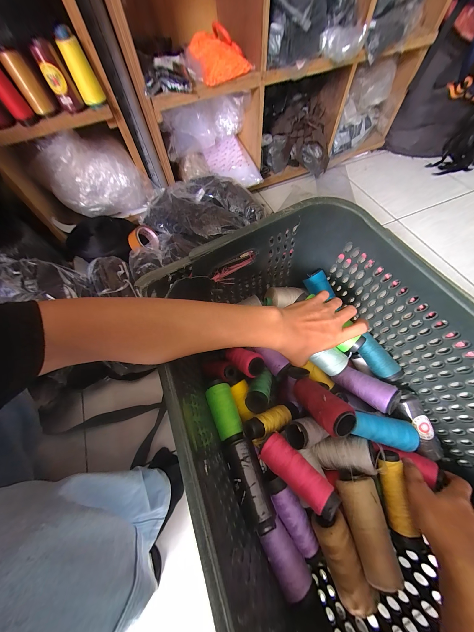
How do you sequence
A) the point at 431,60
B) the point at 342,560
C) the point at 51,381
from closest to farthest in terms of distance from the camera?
the point at 342,560
the point at 51,381
the point at 431,60

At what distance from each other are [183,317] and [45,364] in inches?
5.10

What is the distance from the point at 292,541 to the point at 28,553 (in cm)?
32.6

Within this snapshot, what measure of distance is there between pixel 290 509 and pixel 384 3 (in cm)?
127.0

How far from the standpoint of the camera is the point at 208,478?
0.228m

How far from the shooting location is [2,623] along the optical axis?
0.405 feet

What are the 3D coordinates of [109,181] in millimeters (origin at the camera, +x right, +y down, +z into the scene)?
(-408, -427, 651)

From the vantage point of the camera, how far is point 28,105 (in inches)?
18.30

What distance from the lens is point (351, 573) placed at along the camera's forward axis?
0.273 m

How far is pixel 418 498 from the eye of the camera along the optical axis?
0.267 meters

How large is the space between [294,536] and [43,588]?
303mm

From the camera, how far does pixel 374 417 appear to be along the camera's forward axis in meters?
0.344

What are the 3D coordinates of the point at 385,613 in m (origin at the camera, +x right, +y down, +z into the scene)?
(0.194, 0.390, 0.268)

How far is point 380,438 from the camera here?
1.082 feet

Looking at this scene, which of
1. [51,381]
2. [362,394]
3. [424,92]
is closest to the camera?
[362,394]

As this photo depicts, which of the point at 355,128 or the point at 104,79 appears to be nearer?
the point at 104,79

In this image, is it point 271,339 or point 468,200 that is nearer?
point 271,339

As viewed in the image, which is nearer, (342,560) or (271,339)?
(271,339)

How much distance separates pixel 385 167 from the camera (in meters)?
0.927

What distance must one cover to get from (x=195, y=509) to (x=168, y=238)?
648mm

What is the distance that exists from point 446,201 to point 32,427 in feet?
4.600

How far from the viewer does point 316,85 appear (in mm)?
766

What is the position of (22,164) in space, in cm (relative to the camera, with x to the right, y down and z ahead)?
(-63.5, -44.9, 60.5)
